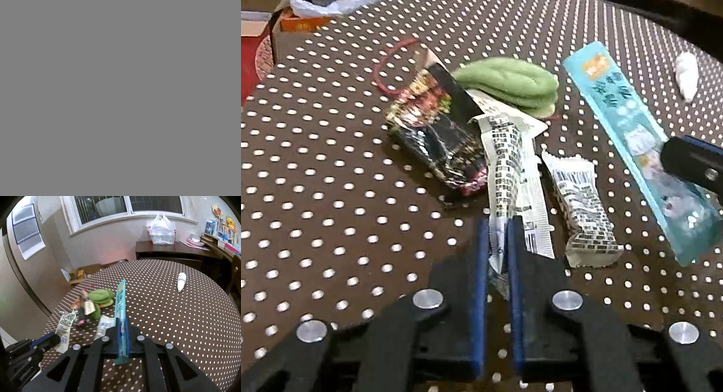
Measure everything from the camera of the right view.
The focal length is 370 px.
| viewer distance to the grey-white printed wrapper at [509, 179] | 14 centimetres |
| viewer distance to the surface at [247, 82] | 97 centimetres |
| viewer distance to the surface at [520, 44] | 30 centimetres |
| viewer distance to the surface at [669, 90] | 32 centimetres |
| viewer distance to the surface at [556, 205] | 20 centimetres |
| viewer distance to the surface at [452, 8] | 32 centimetres |
